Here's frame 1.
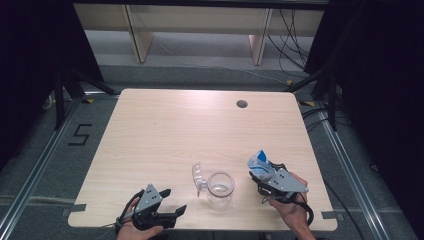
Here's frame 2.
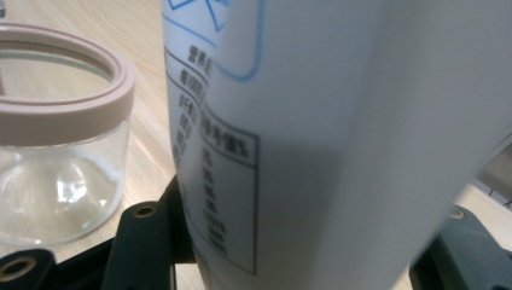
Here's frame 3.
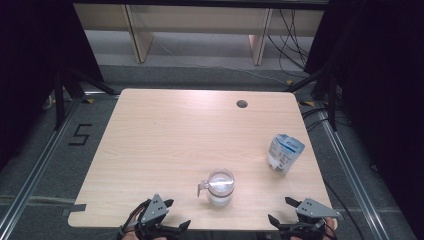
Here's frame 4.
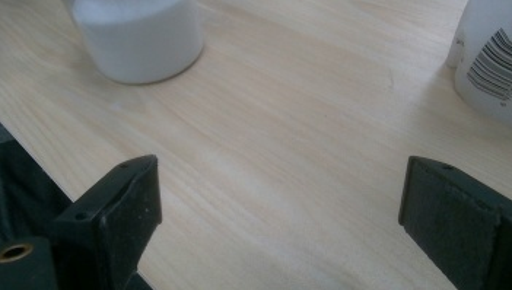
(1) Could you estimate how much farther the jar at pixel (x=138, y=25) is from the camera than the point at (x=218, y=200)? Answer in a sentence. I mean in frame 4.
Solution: Relative to the camera, the jar at pixel (x=138, y=25) is deeper than the point at (x=218, y=200) by 0.026 m.
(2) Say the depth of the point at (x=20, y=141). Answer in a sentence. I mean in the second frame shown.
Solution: The distance from the camera to the point at (x=20, y=141) comes out to 0.093 m.
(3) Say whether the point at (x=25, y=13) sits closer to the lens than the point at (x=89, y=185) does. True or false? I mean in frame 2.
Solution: False
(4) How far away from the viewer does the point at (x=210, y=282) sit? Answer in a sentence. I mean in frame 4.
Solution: Seen from the camera, the point at (x=210, y=282) lies at a depth of 0.133 m.
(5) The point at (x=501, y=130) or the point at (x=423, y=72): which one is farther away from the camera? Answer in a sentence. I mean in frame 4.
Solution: For the point at (x=501, y=130) versus the point at (x=423, y=72), the deeper object is the point at (x=423, y=72).
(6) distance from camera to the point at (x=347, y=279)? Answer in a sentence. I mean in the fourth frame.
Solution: Relative to the camera, the point at (x=347, y=279) sits at a depth of 0.131 m.
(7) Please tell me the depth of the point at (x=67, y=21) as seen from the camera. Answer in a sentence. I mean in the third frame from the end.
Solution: Looking through the camera, the point at (x=67, y=21) is about 0.356 m away.
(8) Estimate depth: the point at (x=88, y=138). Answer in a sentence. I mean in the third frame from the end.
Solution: From where the picture was taken, the point at (x=88, y=138) is about 0.108 m away.
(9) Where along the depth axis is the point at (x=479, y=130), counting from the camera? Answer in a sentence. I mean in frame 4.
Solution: The point at (x=479, y=130) is at a depth of 0.178 m.
